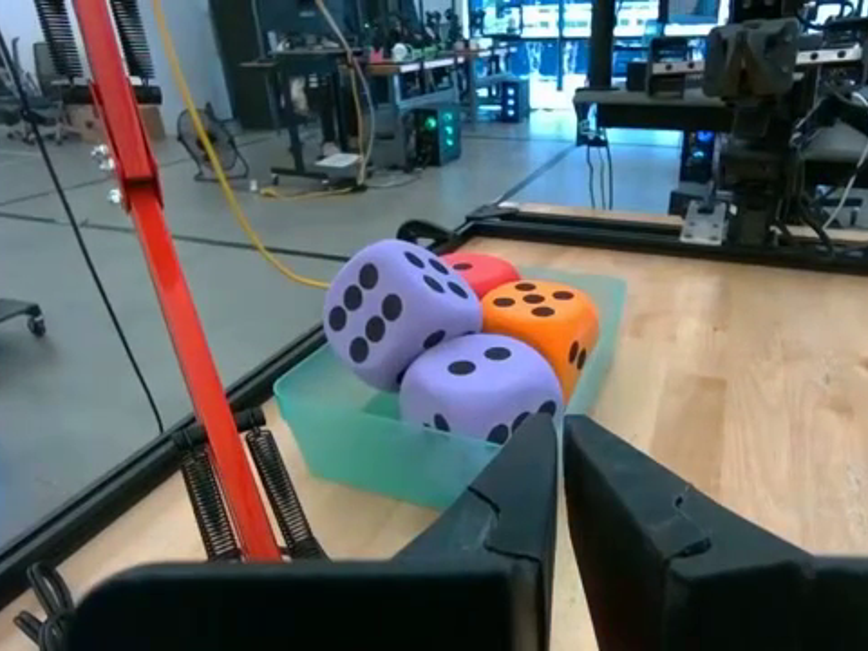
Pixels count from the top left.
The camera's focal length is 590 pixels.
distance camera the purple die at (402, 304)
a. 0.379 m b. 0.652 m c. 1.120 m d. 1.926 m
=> a.
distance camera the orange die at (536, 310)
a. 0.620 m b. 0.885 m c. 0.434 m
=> c.
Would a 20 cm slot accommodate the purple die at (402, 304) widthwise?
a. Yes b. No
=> a.
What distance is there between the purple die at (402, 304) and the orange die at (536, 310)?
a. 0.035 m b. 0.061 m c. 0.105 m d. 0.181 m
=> c.
